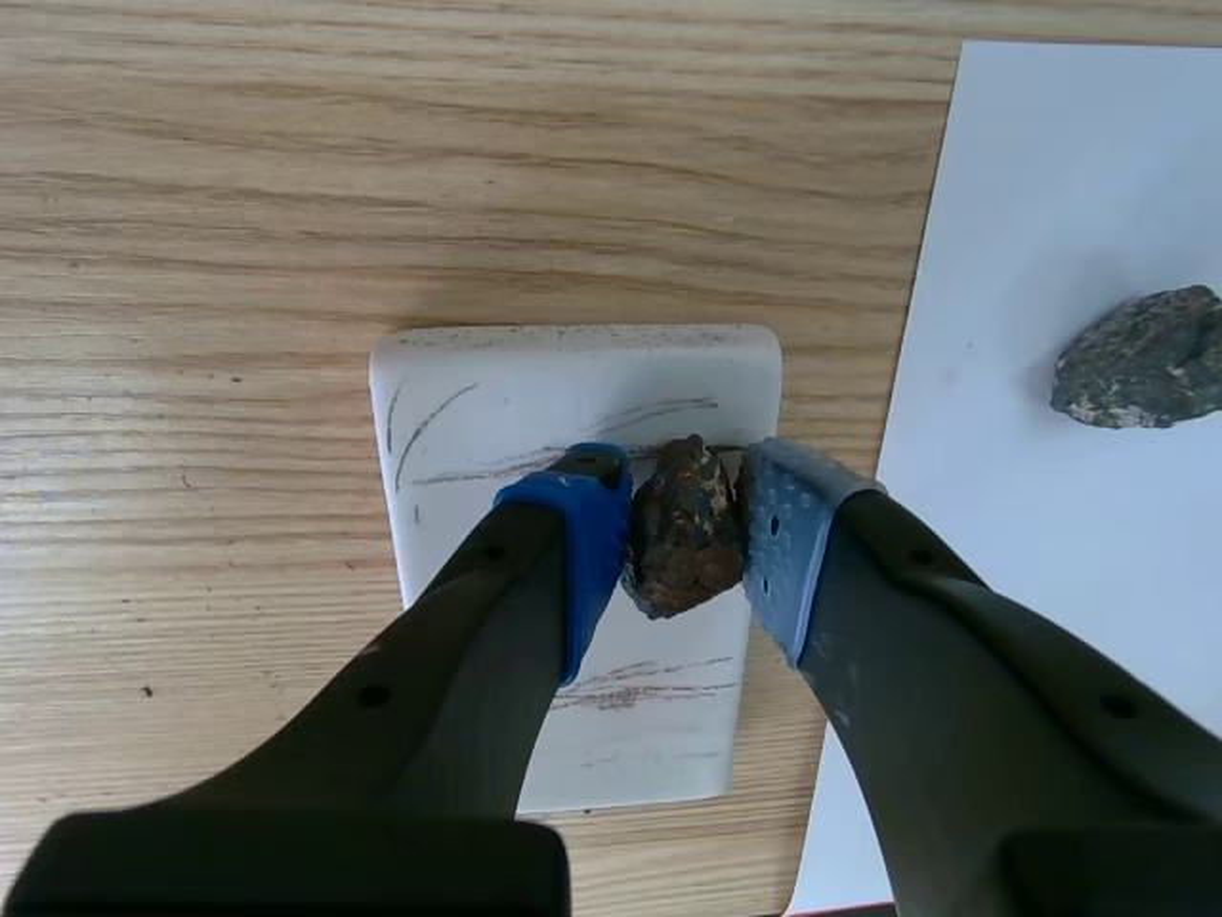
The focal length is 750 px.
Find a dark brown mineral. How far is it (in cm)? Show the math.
Pixel: (684, 535)
Edge pixels: (631, 527), (743, 527)
Apparent size = 743 - 631 = 112 px
Physical size ≈ 2.0 cm
Distance from the camera = focal length · physical size / apparent size = 750 · 2.0 / 112 = 13.4 cm
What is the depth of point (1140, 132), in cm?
11.7
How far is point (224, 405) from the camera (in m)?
0.122
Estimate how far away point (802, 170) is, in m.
0.114
